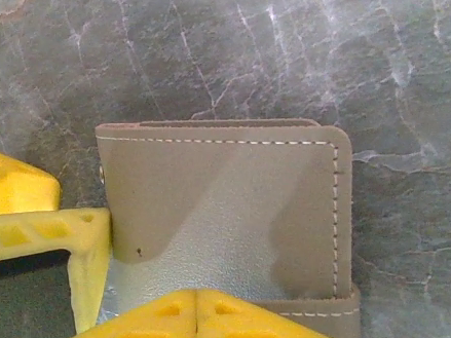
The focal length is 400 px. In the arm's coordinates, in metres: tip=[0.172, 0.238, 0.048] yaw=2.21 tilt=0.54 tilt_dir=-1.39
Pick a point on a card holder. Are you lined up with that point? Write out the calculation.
Card holder: pixel (225, 212)
Going straight down, the gripper lands at: (225, 279)
Gap right in the picture ≈ -0.001 m
Gap up in the picture ≈ 0.019 m
Picture right, in the arm's axes = (cos(yaw), sin(yaw)) = (cos(2.21), sin(2.21)) = (-0.597, 0.803)
Picture up, in the arm's axes = (-sin(yaw), cos(yaw)) = (-0.803, -0.597)
Move = gap right · picture right + gap up · picture up = -0.001 · (-0.597, 0.803) + 0.019 · (-0.803, -0.597) = (-0.015, -0.012) m
Target = tip + move = (0.172, 0.238) + (-0.015, -0.012) = (0.157, 0.226) m
Distance to move = √((-0.015)² + (-0.012)²) = 0.019 m
Lined up (within 0.02 m)? 0.019 < 0.02, so yes
